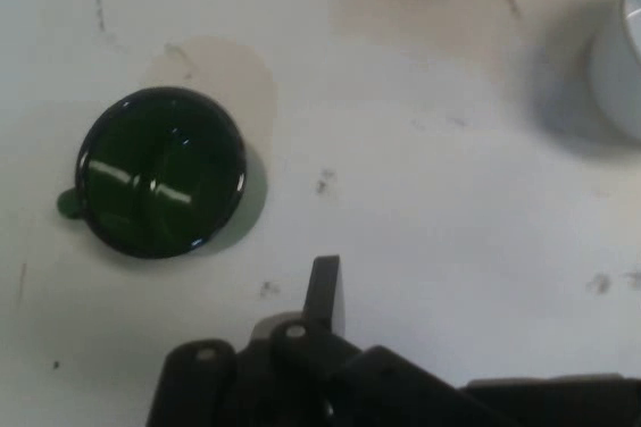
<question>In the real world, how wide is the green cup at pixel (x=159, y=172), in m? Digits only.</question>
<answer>0.087</answer>
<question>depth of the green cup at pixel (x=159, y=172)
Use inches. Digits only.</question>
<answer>15.9</answer>
